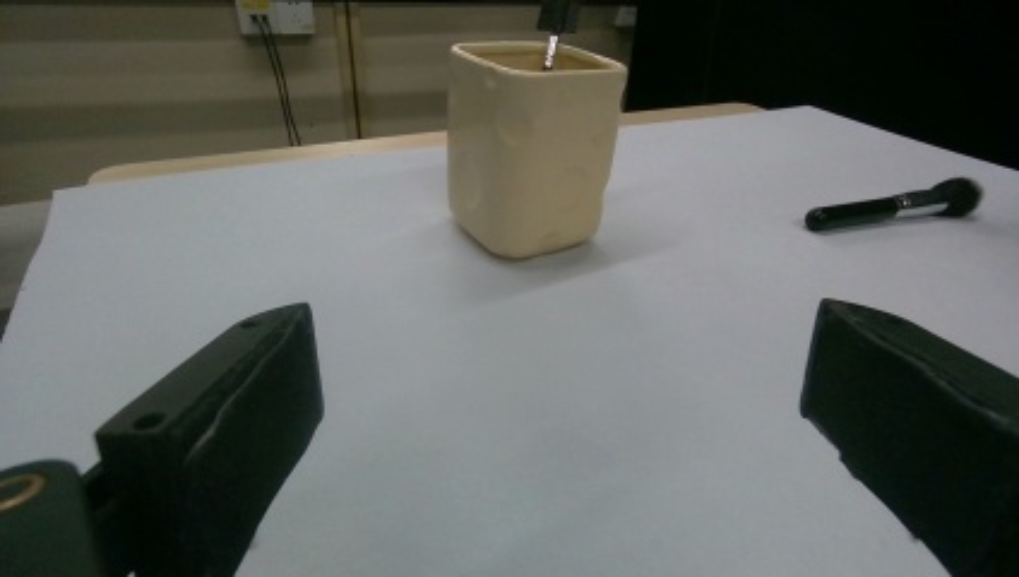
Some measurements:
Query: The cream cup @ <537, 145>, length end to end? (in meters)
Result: 0.135 meters
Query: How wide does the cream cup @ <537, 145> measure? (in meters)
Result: 0.093 meters
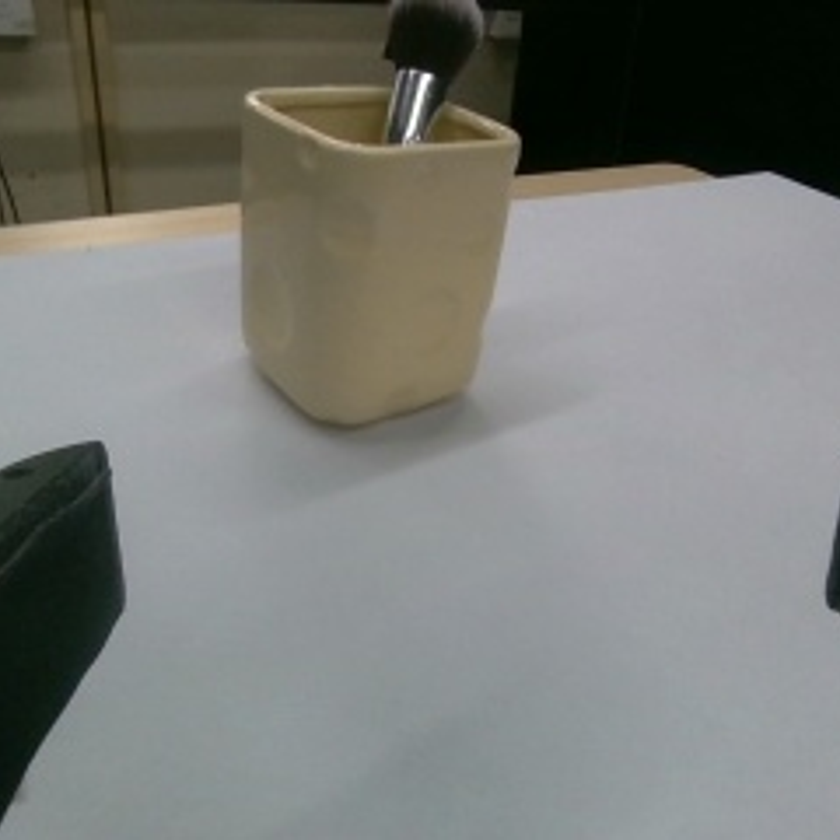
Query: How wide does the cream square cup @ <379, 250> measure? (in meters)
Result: 0.096 meters
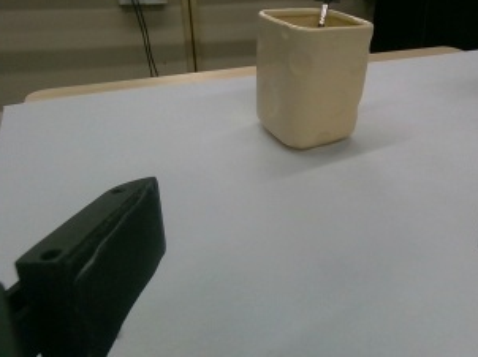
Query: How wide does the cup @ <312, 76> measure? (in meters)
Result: 0.095 meters
